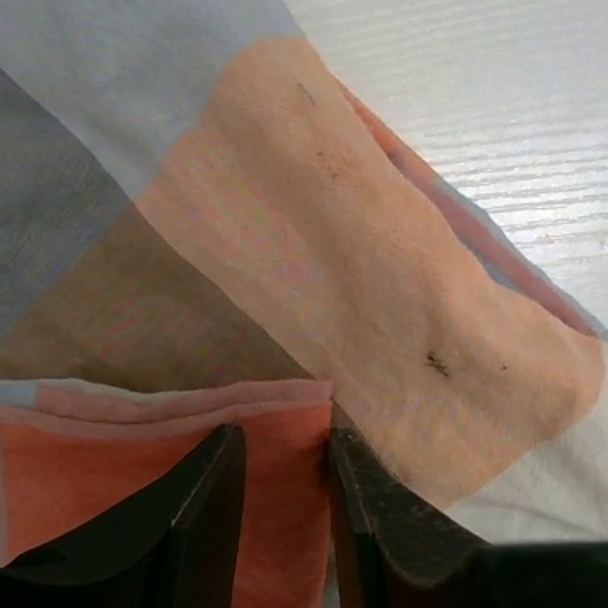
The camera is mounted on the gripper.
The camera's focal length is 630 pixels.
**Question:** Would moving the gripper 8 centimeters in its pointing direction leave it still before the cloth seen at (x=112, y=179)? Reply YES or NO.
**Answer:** NO

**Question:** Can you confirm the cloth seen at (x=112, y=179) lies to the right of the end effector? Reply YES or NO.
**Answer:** NO

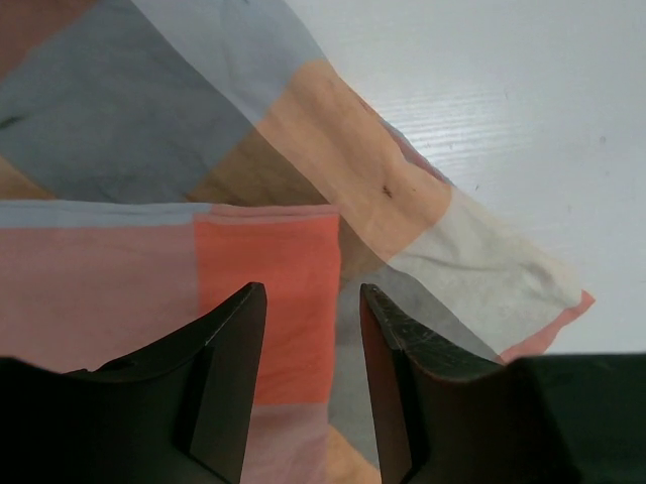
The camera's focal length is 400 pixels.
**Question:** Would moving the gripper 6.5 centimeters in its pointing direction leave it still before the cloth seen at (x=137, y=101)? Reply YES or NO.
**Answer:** YES

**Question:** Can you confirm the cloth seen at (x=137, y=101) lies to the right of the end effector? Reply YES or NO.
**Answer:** NO

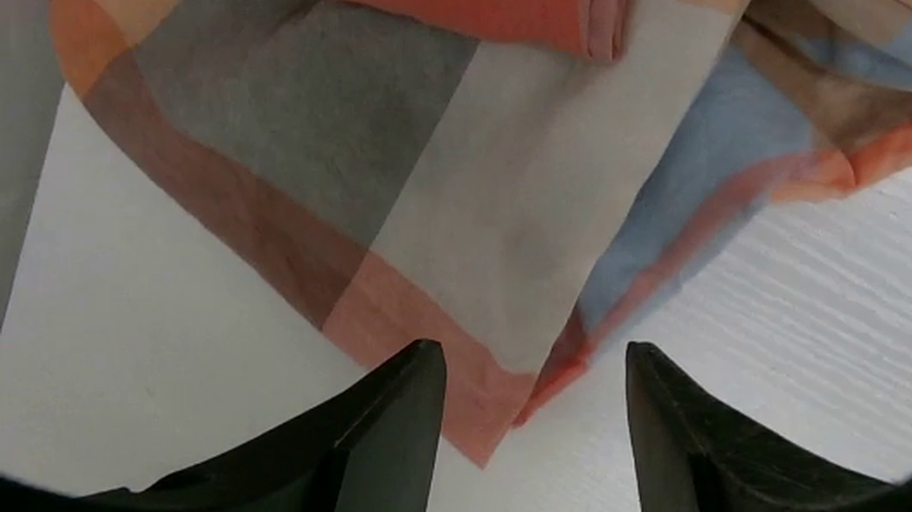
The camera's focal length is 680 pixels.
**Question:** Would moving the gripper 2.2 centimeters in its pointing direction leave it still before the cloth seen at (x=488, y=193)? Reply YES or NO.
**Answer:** YES

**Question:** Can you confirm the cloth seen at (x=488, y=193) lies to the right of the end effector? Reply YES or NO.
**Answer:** NO

